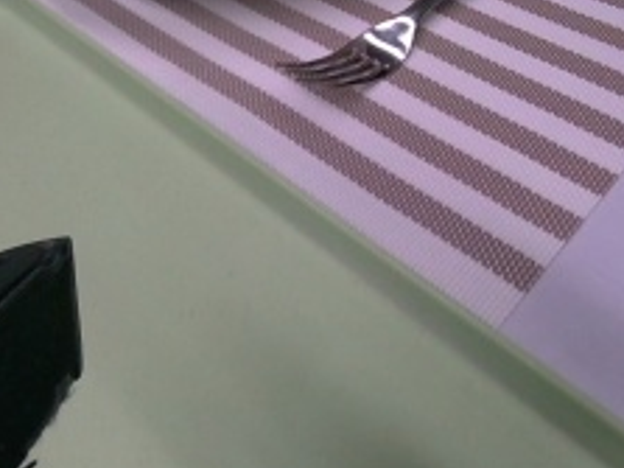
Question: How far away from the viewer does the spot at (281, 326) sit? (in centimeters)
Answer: Around 17.9 centimeters.

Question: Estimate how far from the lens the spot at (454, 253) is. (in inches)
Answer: The spot at (454, 253) sits about 7.5 inches away.

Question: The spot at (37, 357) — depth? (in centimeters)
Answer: Roughly 7.6 centimeters.

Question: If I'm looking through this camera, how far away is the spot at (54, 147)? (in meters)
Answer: I'd say 0.230 meters.

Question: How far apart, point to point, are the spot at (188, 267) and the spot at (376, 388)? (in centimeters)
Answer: Around 7.0 centimeters.

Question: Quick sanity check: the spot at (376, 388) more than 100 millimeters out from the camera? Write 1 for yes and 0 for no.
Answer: 1

